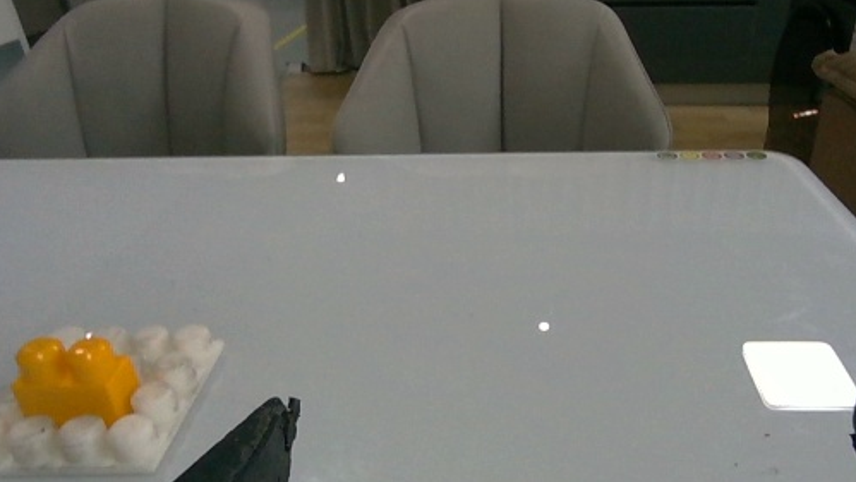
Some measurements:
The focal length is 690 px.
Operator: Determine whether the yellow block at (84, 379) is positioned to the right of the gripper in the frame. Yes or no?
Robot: No.
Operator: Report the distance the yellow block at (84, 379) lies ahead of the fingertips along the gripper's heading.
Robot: 25cm.
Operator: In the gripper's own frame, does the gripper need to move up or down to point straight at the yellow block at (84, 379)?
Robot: Down.
